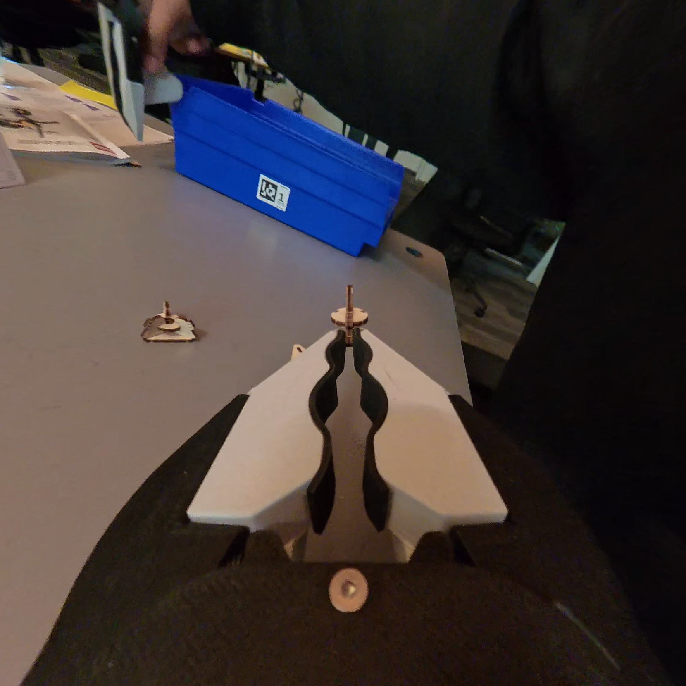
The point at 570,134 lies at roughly 0.240 m from the camera.
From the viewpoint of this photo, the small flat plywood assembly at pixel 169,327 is 0.225 m away.
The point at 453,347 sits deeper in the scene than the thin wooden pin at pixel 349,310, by 0.218 m.
